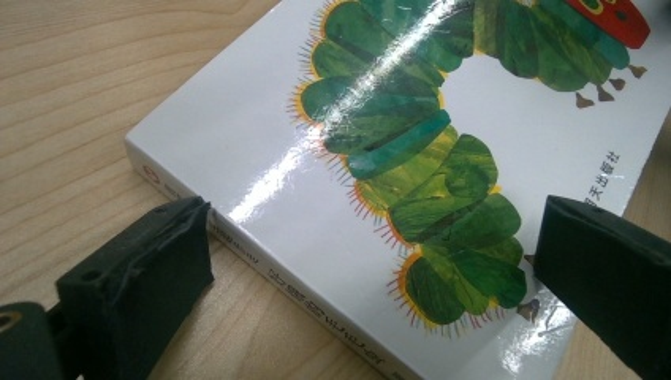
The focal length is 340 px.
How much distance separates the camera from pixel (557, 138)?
The depth is 115 millimetres.

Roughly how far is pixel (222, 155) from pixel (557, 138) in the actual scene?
That's roughly 108 millimetres.

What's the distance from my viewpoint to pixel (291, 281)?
It's roughly 83 millimetres from the lens.

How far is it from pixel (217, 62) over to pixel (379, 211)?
About 61 millimetres apart.

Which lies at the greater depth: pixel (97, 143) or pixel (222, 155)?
I'd go with pixel (97, 143).

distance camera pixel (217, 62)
About 96 millimetres from the camera.

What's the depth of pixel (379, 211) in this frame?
It's 89 millimetres away.

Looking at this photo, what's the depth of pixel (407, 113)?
It's about 102 millimetres away.

